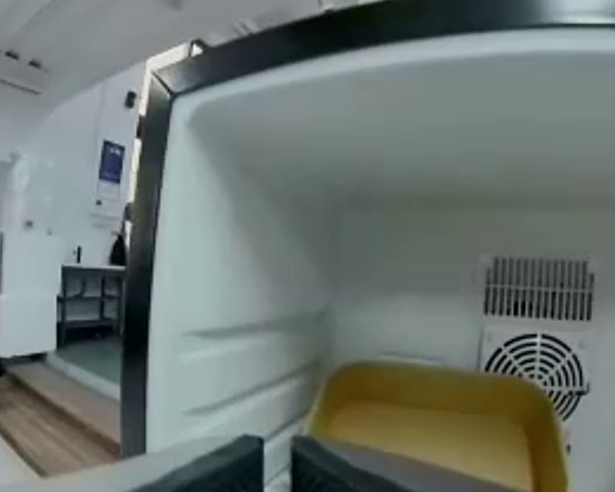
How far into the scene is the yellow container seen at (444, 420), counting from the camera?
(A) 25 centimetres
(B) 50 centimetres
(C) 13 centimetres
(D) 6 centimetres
A
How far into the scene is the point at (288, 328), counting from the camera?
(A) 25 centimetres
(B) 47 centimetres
A
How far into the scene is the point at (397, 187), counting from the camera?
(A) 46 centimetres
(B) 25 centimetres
B
